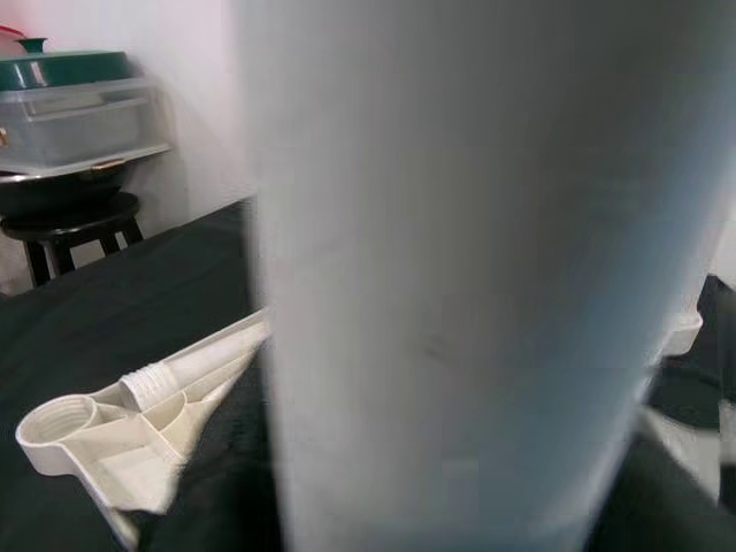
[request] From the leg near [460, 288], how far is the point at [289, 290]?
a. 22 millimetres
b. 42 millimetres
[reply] a. 22 millimetres
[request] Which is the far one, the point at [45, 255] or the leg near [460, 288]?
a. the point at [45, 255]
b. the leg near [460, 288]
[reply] a. the point at [45, 255]
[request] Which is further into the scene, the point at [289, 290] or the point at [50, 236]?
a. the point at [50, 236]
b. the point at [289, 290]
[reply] a. the point at [50, 236]
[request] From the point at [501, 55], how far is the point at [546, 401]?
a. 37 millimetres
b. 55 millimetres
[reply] a. 37 millimetres
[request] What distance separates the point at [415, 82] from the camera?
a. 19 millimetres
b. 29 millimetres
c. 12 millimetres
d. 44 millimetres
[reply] d. 44 millimetres
